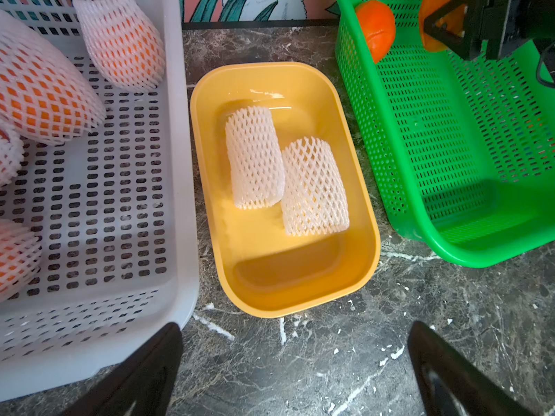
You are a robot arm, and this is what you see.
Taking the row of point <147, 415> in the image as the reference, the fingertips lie above it.
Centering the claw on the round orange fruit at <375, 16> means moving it 108 millimeters to the right and 152 millimeters up.
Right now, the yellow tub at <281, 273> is 180 millimeters from the gripper tips.
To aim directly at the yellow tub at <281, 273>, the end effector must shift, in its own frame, down.
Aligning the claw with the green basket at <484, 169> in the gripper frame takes 306 millimeters to the right and 37 millimeters down.
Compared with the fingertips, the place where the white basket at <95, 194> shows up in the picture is higher.
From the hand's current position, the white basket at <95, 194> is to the left.
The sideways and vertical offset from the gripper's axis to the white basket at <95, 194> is 217 millimeters to the left and 22 millimeters down.
